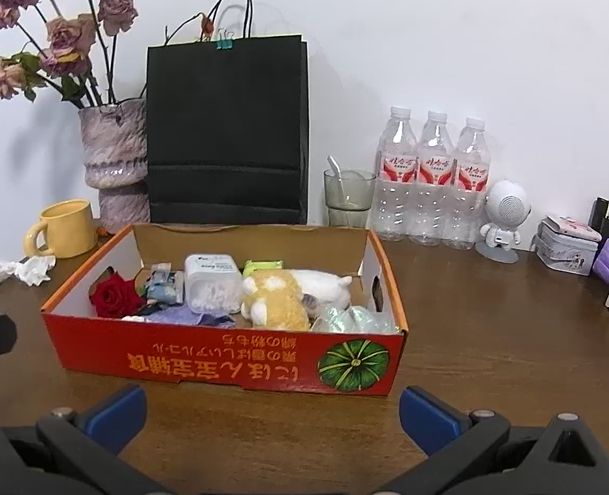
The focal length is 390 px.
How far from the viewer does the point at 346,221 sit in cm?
63.2

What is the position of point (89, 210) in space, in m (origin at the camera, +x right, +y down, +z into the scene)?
(-0.359, -0.072, 0.583)

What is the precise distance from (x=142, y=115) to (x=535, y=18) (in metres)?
0.704

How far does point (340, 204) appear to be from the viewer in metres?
0.613

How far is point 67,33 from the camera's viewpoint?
0.411m

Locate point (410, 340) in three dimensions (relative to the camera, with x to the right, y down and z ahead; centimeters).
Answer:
(11.5, 9.8, 40.2)

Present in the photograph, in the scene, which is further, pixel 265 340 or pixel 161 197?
pixel 161 197

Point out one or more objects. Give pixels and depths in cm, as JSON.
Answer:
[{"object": "crumpled white tissue", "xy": [24, 270], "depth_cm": 48.7}, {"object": "white tub", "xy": [210, 283], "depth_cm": 41.6}, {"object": "yellow plush toy", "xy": [277, 306], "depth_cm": 35.4}]

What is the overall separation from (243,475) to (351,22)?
63.8 centimetres

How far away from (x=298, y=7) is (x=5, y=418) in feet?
2.271

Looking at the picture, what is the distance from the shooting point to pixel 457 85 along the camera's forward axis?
580mm

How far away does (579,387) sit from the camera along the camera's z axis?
32.6 centimetres

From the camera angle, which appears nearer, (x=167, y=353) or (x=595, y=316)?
(x=167, y=353)

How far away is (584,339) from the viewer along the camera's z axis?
0.406 meters

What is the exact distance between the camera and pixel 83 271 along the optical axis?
37.5cm

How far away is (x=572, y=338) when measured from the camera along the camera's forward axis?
0.409 metres

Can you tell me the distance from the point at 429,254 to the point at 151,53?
21.44 inches

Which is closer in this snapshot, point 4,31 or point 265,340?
point 265,340
